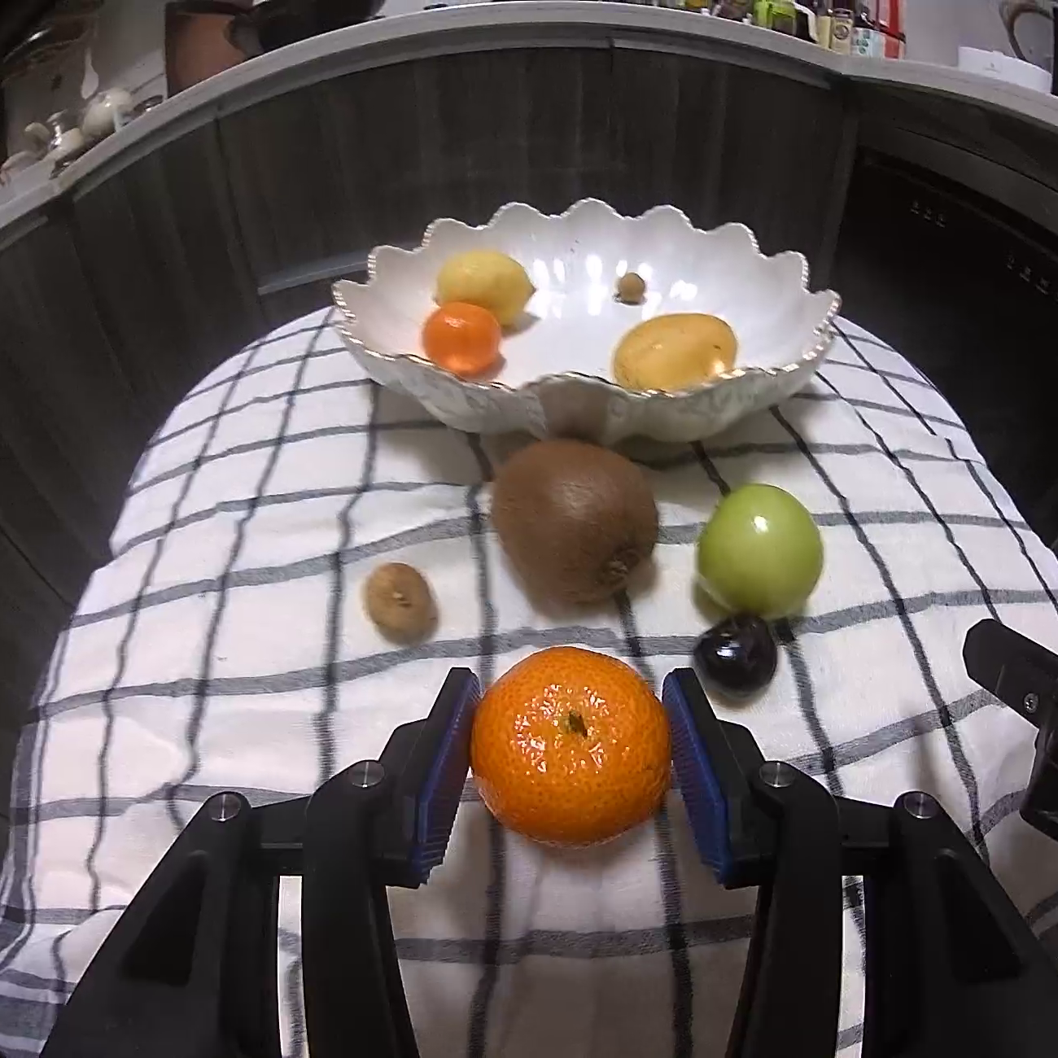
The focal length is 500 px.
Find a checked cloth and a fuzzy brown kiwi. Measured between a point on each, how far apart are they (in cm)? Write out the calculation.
Checked cloth: pixel (220, 655), depth ≈ 16.6 cm
Fuzzy brown kiwi: pixel (574, 512), depth ≈ 15.8 cm
Difference across the image ≈ 15.5 cm
Depth difference = 16.6 - 15.8 = 0.8 cm
Total distance = √(difference across the image² + depth difference²) = √(15.5² + 0.8²) = 15.5 cm
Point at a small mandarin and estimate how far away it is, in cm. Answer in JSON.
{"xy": [569, 732], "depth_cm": 9.4}
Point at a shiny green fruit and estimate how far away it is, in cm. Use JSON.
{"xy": [759, 545], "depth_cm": 15.5}
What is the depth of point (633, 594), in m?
0.190
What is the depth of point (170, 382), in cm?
71.8
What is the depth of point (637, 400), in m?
0.174
